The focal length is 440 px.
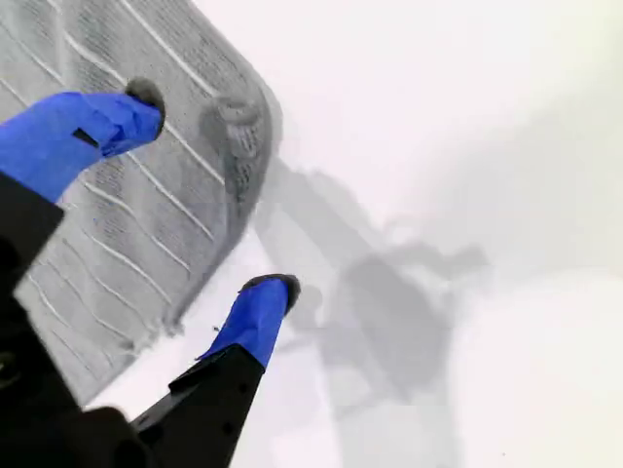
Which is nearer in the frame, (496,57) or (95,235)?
(496,57)

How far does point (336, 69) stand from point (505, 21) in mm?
56

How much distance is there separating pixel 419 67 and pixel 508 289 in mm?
86

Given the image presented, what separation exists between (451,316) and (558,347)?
0.124 ft

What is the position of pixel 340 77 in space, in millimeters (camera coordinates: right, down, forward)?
(9, -56, 159)

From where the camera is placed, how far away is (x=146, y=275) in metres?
0.22

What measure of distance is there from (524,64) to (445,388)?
0.12 metres

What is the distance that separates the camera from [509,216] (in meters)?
0.16

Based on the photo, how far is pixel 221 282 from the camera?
0.676 feet

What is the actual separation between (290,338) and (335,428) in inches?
1.94

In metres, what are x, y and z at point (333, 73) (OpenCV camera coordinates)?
(0.007, -0.057, 0.159)

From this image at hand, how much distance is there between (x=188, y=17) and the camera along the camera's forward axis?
17.1 centimetres

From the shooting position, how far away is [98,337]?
252mm

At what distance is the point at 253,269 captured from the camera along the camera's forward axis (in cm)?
19.6

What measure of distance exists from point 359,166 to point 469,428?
0.379ft

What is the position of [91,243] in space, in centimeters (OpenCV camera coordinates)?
(-11.6, 0.5, 23.0)

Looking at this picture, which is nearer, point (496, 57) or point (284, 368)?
point (496, 57)

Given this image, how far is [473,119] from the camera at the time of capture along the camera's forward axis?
153 mm

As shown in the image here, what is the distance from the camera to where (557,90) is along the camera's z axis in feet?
0.47

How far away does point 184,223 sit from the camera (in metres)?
0.21
